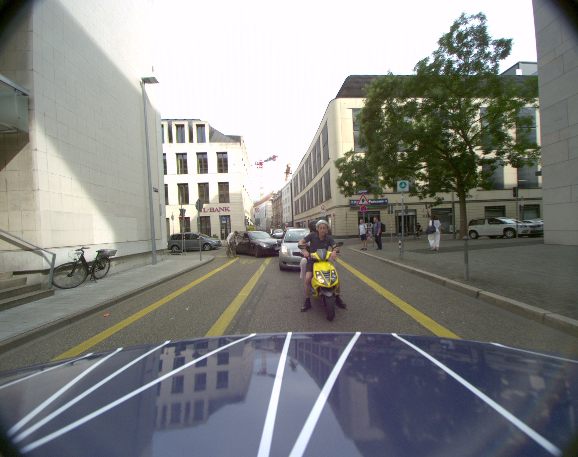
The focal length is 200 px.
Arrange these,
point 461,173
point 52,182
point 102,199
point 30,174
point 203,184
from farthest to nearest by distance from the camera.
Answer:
point 203,184 → point 461,173 → point 102,199 → point 52,182 → point 30,174

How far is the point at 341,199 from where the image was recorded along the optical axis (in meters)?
25.9

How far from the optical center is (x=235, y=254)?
12031mm

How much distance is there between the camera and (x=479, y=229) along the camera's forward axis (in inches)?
630

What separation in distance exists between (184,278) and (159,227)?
4.34 meters

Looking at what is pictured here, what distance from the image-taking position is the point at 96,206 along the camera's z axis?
6.83 m

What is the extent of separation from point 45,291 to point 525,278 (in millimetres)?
11744

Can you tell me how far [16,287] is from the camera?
4.76 m

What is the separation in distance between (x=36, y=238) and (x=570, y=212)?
1766 centimetres

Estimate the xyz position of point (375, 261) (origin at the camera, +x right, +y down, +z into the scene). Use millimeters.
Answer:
(3865, 1376, 9191)

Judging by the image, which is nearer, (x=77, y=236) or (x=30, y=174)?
(x=30, y=174)

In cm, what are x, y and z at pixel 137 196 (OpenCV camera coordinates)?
(-671, -148, 891)

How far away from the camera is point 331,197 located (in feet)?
92.4

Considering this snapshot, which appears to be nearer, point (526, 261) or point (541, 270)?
point (541, 270)

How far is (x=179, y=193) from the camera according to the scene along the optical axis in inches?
969

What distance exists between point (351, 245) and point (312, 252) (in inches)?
552

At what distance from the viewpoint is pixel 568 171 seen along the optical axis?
800cm

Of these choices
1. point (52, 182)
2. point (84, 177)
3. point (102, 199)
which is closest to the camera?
point (52, 182)

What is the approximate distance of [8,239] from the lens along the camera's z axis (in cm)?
504

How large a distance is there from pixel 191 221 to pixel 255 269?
1919 centimetres

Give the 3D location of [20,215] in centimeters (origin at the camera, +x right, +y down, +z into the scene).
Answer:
(-671, -39, 505)

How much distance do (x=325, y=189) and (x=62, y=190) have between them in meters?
29.3
